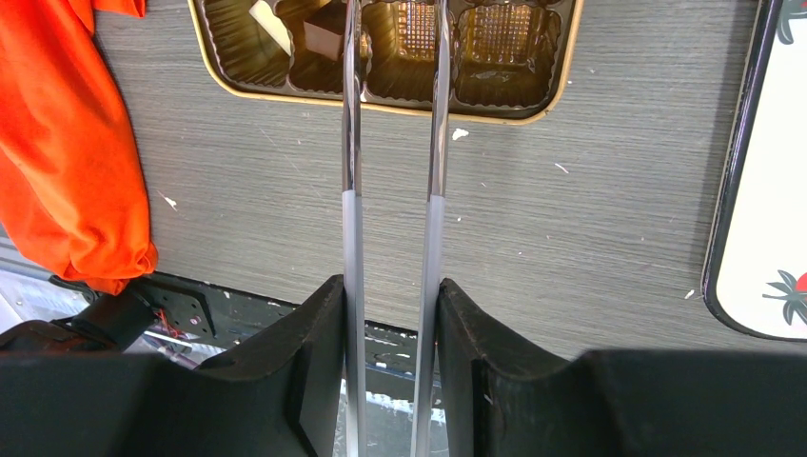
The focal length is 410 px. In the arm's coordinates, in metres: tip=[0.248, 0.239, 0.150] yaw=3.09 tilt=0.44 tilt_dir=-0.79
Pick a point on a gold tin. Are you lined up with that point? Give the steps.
Gold tin: pixel (514, 35)
Spot straight below the gripper: (464, 146)
Offset right in the picture ≈ 0.022 m
Offset up in the picture ≈ 0.066 m
Picture right, in the arm's axes = (cos(yaw), sin(yaw)) = (cos(3.09), sin(3.09)) = (-0.999, 0.052)
Picture up, in the arm's axes = (-sin(yaw), cos(yaw)) = (-0.052, -0.999)
Move = offset right · picture right + offset up · picture up = 0.022 · (-0.999, 0.052) + 0.066 · (-0.052, -0.999) = (-0.025, -0.065) m
Target = tip + move = (0.248, 0.239) + (-0.025, -0.065) = (0.223, 0.174) m
Distance to move = √((-0.025)² + (-0.065)²) = 0.070 m
Lined up (within 0.02 m)? 0.070 ≥ 0.02, so no
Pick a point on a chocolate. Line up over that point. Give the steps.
Chocolate: pixel (324, 26)
Spot straight below the gripper: (464, 146)
Offset right in the picture ≈ -0.066 m
Offset up in the picture ≈ 0.071 m
Picture right, in the arm's axes = (cos(yaw), sin(yaw)) = (cos(3.09), sin(3.09)) = (-0.999, 0.052)
Picture up, in the arm's axes = (-sin(yaw), cos(yaw)) = (-0.052, -0.999)
Move = offset right · picture right + offset up · picture up = -0.066 · (-0.999, 0.052) + 0.071 · (-0.052, -0.999) = (0.062, -0.074) m
Target = tip + move = (0.248, 0.239) + (0.062, -0.074) = (0.310, 0.165) m
Distance to move = √(0.062² + (-0.074)²) = 0.097 m
Lined up to begin with (within 0.02 m)? 0.097 ≥ 0.02, so no
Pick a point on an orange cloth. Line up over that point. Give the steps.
Orange cloth: pixel (74, 202)
Spot straight below the gripper: (464, 146)
Offset right in the picture ≈ -0.300 m
Offset up in the picture ≈ -0.065 m
Picture right, in the arm's axes = (cos(yaw), sin(yaw)) = (cos(3.09), sin(3.09)) = (-0.999, 0.052)
Picture up, in the arm's axes = (-sin(yaw), cos(yaw)) = (-0.052, -0.999)
Move = offset right · picture right + offset up · picture up = -0.300 · (-0.999, 0.052) + (-0.065) · (-0.052, -0.999) = (0.303, 0.049) m
Target = tip + move = (0.248, 0.239) + (0.303, 0.049) = (0.551, 0.288) m
Distance to move = √(0.303² + 0.049²) = 0.307 m
Lined up to begin with (within 0.02 m)? 0.307 ≥ 0.02, so no
